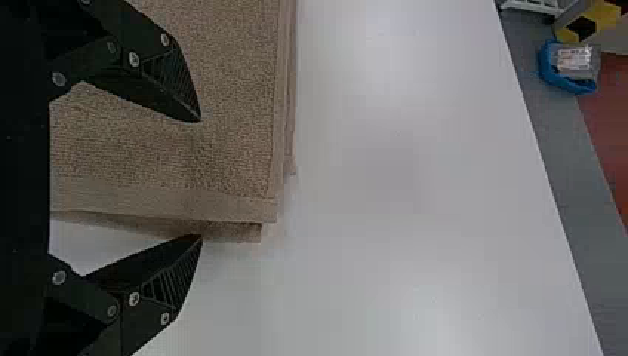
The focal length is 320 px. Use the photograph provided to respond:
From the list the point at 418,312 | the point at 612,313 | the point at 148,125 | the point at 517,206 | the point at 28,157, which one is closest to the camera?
the point at 28,157

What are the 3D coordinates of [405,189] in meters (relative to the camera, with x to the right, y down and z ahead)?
(0.070, 0.010, 0.261)

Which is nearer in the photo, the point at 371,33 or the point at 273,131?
the point at 273,131

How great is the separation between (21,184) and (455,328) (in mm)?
264

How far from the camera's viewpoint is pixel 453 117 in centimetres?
29.8

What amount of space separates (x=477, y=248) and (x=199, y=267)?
216mm

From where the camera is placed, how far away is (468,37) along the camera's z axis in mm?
335

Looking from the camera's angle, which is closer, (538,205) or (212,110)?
(212,110)

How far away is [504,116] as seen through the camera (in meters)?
0.317

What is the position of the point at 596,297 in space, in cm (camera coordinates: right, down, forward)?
(121.0, 52.7, 139.2)

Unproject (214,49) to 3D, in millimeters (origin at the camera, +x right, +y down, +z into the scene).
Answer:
(-73, -88, 223)

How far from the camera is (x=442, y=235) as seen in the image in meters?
0.258

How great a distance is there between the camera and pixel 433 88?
0.301 m

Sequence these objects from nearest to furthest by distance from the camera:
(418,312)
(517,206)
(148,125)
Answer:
(148,125) < (418,312) < (517,206)

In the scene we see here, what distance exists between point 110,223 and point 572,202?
6.126 ft

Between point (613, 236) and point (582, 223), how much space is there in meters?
0.203

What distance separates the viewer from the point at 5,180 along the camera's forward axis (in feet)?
0.322

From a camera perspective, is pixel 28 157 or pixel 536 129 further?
pixel 536 129

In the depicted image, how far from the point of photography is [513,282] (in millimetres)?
265

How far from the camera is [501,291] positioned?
0.849ft

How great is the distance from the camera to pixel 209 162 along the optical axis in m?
0.199

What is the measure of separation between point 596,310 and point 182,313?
1.806 metres

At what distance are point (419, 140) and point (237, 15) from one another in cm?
17.6
